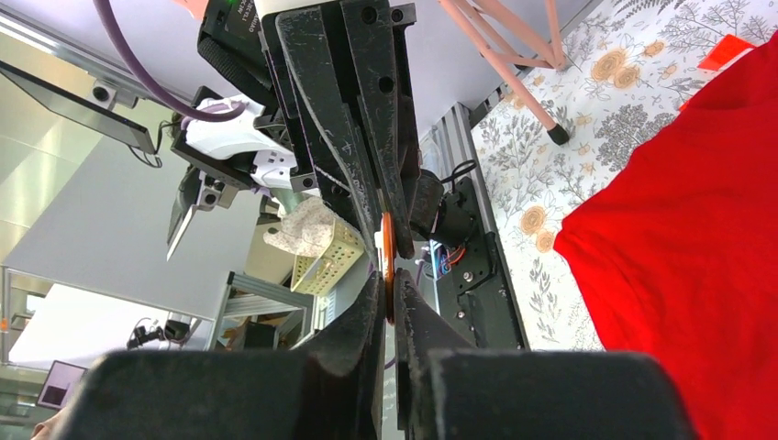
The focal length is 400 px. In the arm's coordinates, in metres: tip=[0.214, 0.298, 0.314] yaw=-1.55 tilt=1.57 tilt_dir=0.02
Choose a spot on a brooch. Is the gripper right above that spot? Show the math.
Brooch: pixel (387, 261)
Where the gripper would land: (732, 406)
Gap right in the image ≈ 0.009 m, ignoring height (the point only appears left of the landing spot because of the viewpoint)
Gap up in the image ≈ -0.002 m
Image right, in the arm's axes = (cos(yaw), sin(yaw)) = (cos(-1.55), sin(-1.55)) = (0.021, -1.000)
Image up, in the arm's axes = (-sin(yaw), cos(yaw)) = (1.000, 0.021)
Move = gap right × image right + gap up × image up = 0.009 × (0.021, -1.000) + (-0.002) × (1.000, 0.021) = (-0.002, -0.009) m
New position = tip + move = (0.214, 0.298) + (-0.002, -0.009) = (0.212, 0.289) m
Distance to move = √((-0.002)² + (-0.009)²) = 0.009 m
Lined up (within 0.02 m)? 0.009 < 0.02, so yes
